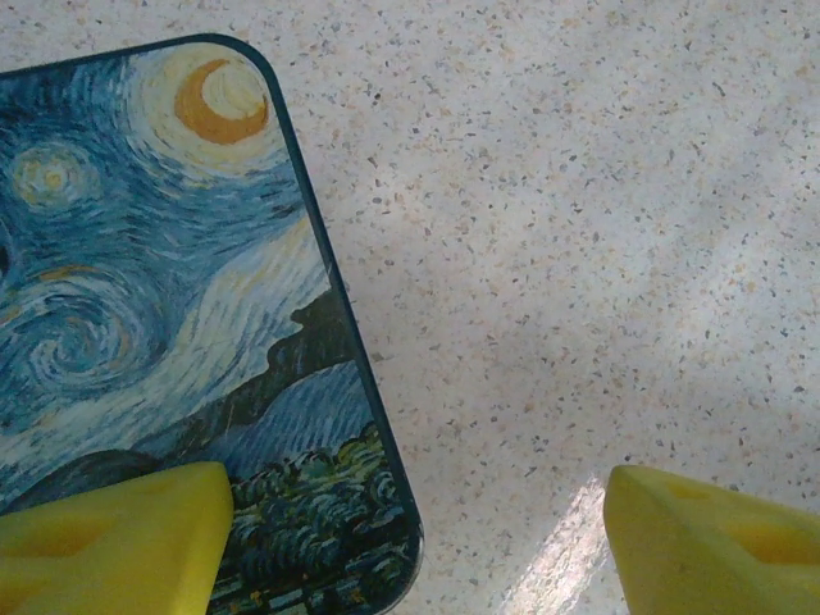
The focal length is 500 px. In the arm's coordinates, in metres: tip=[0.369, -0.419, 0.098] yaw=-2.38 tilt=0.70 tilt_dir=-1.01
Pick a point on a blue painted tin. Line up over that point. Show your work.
Blue painted tin: pixel (154, 295)
Spot straight below the gripper: (410, 484)
Error right in the image ~ -0.053 m
Error up in the image ~ 0.038 m
Image right, in the arm's axes = (cos(yaw), sin(yaw)) = (cos(-2.38), sin(-2.38)) = (-0.724, -0.690)
Image up, in the arm's axes = (-sin(yaw), cos(yaw)) = (0.690, -0.724)
Move = error right * image right + error up * image up = -0.053 * (-0.724, -0.690) + 0.038 * (0.690, -0.724) = (0.065, 0.009) m
New position = tip + move = (0.369, -0.419) + (0.065, 0.009) = (0.434, -0.410) m
Length of the move = sqrt(0.065**2 + 0.009**2) = 0.066 m
Lined up before moving (within 0.02 m)? 0.066 >= 0.02, so no
